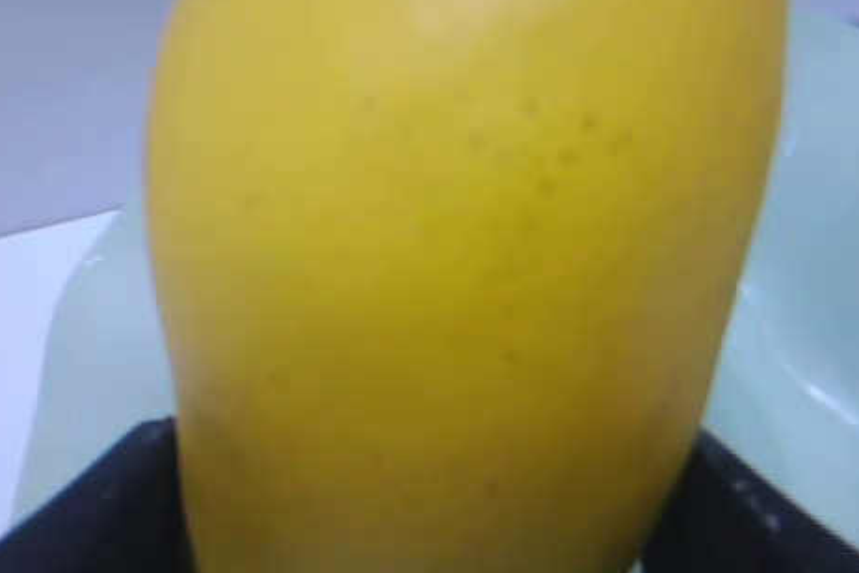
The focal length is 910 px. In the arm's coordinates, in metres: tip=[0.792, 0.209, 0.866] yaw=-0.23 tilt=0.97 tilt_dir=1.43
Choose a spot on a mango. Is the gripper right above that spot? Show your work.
Mango: pixel (460, 257)
Where the gripper would land: (415, 512)
Gap right in the image: about 0.010 m
Gap up in the image: about 0.000 m
Image right, in the arm's axes = (cos(yaw), sin(yaw)) = (cos(-0.23), sin(-0.23)) = (0.974, -0.228)
Image up, in the arm's axes = (-sin(yaw), cos(yaw)) = (0.228, 0.974)
Move = gap right * image right + gap up * image up = 0.010 * (0.974, -0.228) + 0.000 * (0.228, 0.974) = (0.010, -0.002) m
New position = tip + move = (0.792, 0.209) + (0.010, -0.002) = (0.802, 0.207) m
Length of the move = sqrt(0.010^2 + (-0.002)^2) = 0.010 m
Lined up (within 0.02 m)? 0.010 < 0.02, so yes
